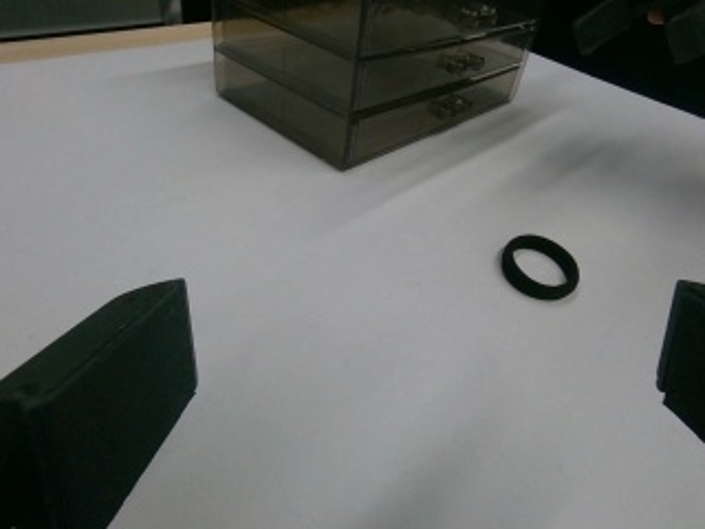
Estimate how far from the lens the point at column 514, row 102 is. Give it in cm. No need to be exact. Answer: 44 centimetres
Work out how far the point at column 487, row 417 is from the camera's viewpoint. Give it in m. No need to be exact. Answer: 0.19 metres
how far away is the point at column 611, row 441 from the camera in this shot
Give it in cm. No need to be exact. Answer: 19 centimetres
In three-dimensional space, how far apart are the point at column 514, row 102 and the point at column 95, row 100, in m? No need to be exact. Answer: 0.35 metres
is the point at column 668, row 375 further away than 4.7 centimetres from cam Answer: yes
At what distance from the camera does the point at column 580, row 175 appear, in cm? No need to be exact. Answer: 35 centimetres
